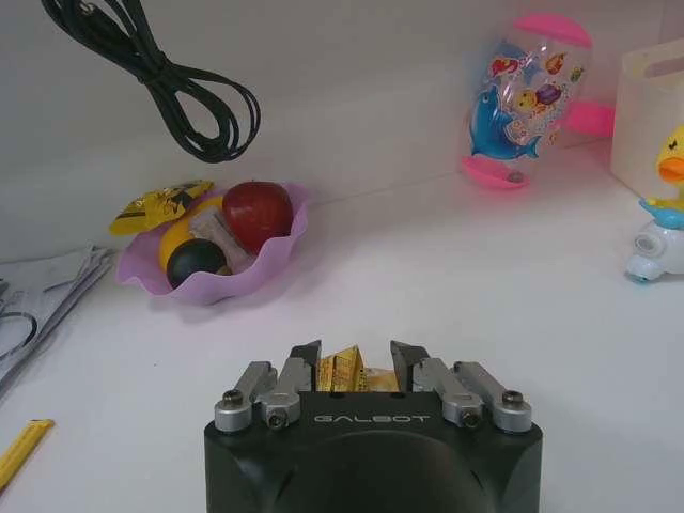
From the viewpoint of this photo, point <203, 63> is 465 mm away.
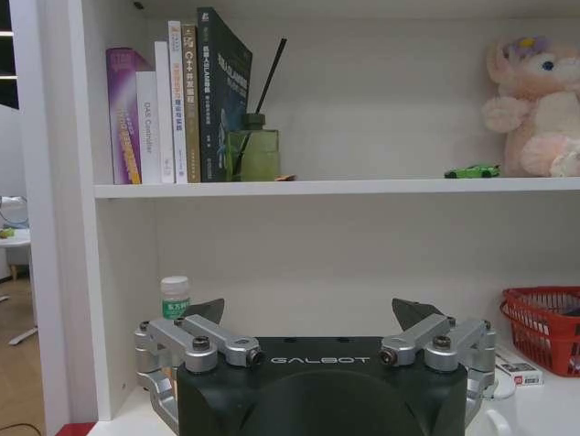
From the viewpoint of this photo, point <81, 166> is 487 mm away.
